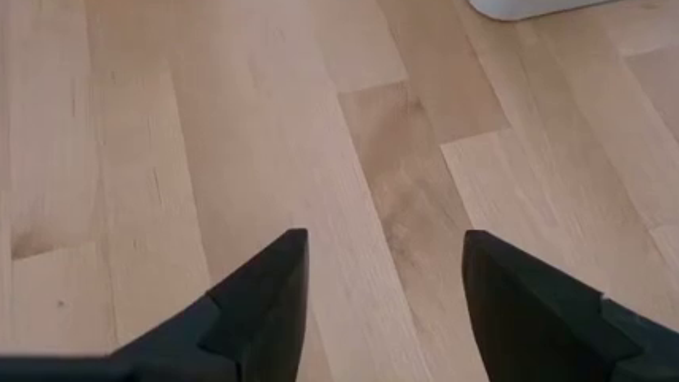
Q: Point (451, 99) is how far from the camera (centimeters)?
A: Maybe 31.5 centimeters.
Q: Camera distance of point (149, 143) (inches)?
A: Point (149, 143) sits about 11.4 inches away.
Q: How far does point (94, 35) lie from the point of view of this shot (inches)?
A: That's 12.7 inches.
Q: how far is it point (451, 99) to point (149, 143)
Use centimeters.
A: Close to 18.1 centimeters.
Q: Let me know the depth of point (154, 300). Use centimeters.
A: About 25.3 centimeters from the camera.
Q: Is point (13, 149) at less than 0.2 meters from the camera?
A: no
